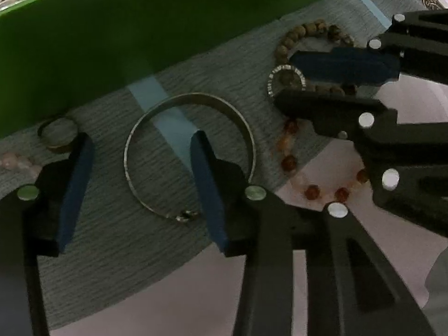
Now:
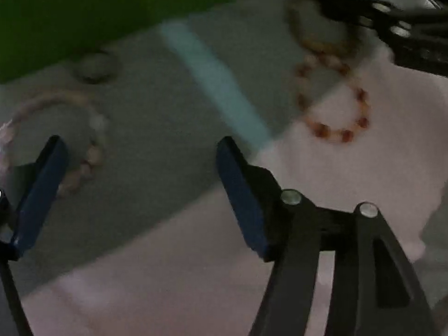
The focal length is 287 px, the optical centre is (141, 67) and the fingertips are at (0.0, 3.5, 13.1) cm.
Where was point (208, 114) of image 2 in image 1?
[180, 187]
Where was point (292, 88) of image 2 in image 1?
[278, 148]
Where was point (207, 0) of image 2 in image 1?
[186, 50]
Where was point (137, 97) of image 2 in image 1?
[104, 167]
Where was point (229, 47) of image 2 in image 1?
[209, 105]
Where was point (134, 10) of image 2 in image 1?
[104, 69]
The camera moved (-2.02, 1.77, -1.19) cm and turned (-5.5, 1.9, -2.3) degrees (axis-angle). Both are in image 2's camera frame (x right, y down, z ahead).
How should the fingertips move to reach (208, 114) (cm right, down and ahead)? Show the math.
Match in image 1: (180, 187)
Lens distortion: small
Without the rotation = (180, 187) rotated by (5.5, -1.9, 2.3) degrees = (165, 157)
Disparity in x = 165 - 208 = -43 px
Pixels from centre = 165 - 141 = 24 px
Depth = (focal length * move right - pixels from centre * move ahead) / disparity = (287 * (-2.02) - 24 * (-1.19)) / (-43) = (-579.74 - (-28.56)) / (-43) = -551.18 / (-43) = 12.8 cm
Right of the camera ~ 3.1 cm
Down from the camera ~ 2.2 cm
From the fingertips = (right, down, depth) - fingertips = (3.1, 2.2, 12.8) - (0.0, 3.5, 13.1) = (3.1, -1.3, -0.3) cm
Between the fingers? maybe
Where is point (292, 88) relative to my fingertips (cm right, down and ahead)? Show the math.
Match in image 1: (278, 148)
Lens distortion: too large to triangulate
Depth ~ 14.1 cm
Right of the camera ~ 8.3 cm
Down from the camera ~ 1.2 cm
From the fingertips = (right, down, depth) - fingertips = (8.3, 1.2, 14.1) - (0.0, 3.5, 13.1) = (8.3, -2.3, 1.0) cm
Between the fingers? no
